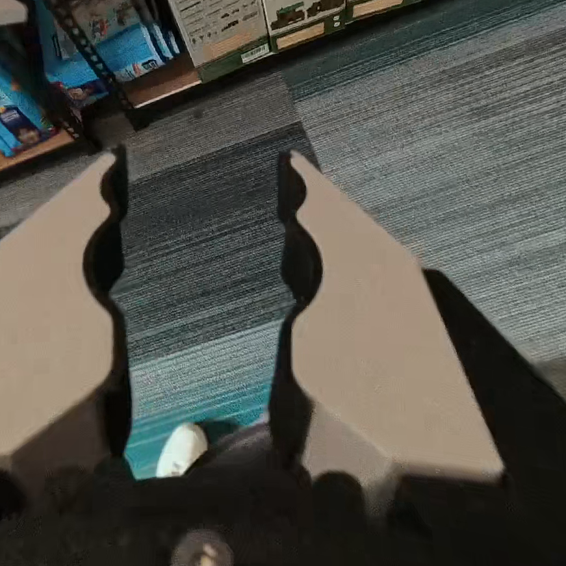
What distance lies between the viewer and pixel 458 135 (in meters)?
1.267

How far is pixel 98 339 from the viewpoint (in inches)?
3.04

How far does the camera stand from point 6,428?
0.213 feet

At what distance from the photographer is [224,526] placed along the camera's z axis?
2.27 inches

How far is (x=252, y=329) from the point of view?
1.214 meters

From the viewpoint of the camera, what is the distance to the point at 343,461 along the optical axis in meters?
0.075

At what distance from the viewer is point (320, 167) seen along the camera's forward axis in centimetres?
128.3

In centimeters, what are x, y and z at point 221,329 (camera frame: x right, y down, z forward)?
(-15.0, 9.7, 122.0)

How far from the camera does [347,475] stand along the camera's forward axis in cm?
6.7

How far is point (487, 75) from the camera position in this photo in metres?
1.292

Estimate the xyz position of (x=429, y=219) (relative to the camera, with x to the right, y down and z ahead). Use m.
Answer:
(0.319, -0.155, 1.232)

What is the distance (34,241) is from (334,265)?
0.055 m

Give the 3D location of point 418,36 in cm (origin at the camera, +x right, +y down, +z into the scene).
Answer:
(34.1, -64.1, 133.0)
